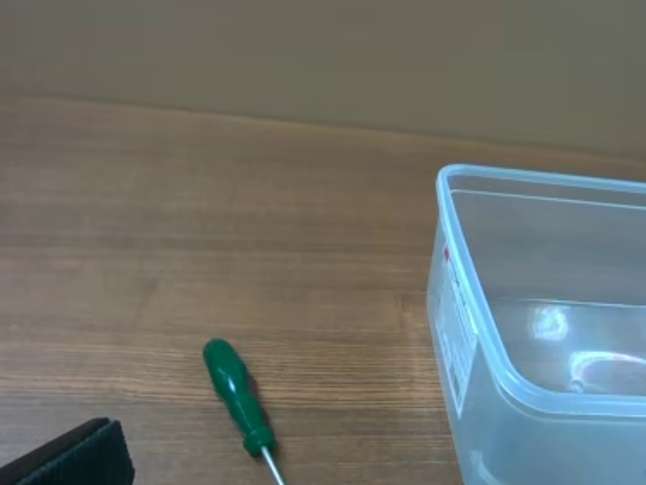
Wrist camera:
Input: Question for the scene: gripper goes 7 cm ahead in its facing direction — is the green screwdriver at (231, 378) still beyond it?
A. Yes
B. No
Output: A.
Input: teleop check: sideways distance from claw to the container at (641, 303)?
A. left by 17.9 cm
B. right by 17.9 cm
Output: B.
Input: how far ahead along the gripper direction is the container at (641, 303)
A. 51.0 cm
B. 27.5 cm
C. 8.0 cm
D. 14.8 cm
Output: B.
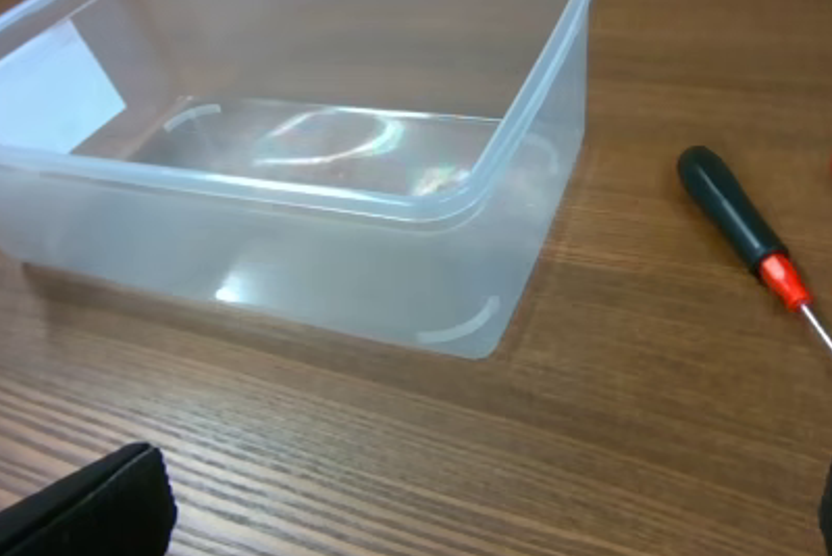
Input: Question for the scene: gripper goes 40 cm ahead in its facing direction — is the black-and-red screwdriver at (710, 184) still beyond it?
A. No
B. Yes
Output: A.
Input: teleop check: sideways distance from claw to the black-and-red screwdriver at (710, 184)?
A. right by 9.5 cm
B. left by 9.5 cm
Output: A.
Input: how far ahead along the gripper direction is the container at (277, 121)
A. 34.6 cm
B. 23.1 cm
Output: A.
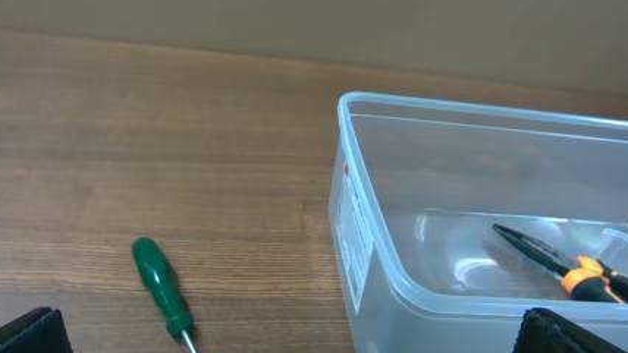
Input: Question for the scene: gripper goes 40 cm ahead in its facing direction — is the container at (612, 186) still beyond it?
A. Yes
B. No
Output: B.
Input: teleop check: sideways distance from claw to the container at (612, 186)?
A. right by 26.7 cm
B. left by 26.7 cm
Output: A.
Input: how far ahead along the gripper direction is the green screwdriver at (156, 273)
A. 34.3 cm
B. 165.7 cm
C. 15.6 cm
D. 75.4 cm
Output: C.
